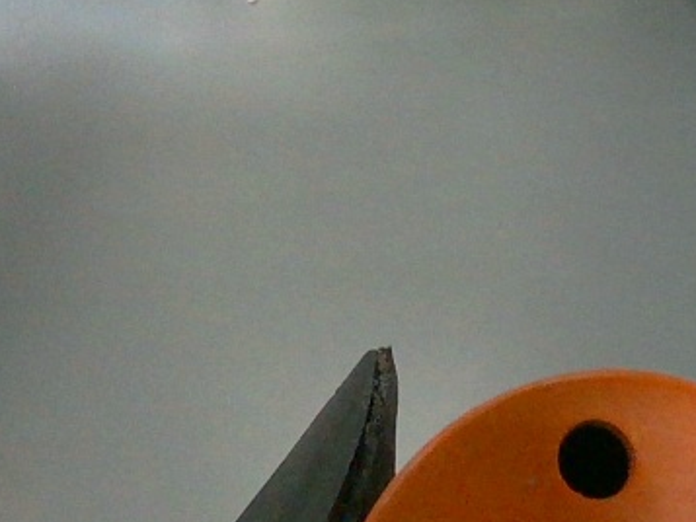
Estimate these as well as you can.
How far does point (548, 456) lie from the point of view of this shot (cm)? Tell me briefly.
Its depth is about 7 centimeters.
Range to point (492, 485) (cm)? Tell me briefly.
Estimated at 6 centimeters.
the depth at point (656, 388) (cm)? Tell me briefly.
Its depth is about 7 centimeters.
